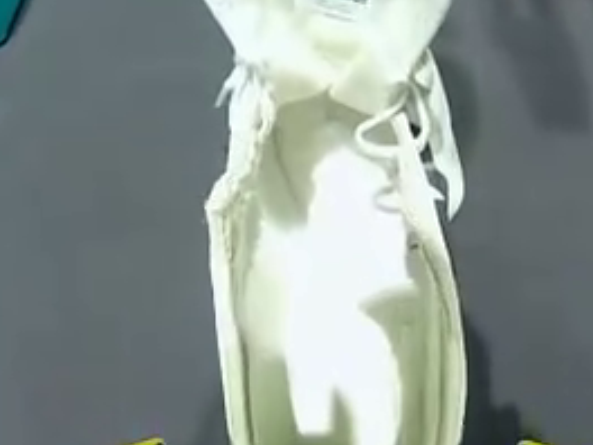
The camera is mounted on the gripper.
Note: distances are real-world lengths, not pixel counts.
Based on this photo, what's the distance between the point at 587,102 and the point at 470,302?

Taking depth into account, the point at 587,102 and the point at 470,302 are 15.3 cm apart.

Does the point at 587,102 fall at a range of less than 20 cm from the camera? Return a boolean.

False

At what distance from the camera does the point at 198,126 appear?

The z-distance from the camera to the point at 198,126 is 27.2 cm.

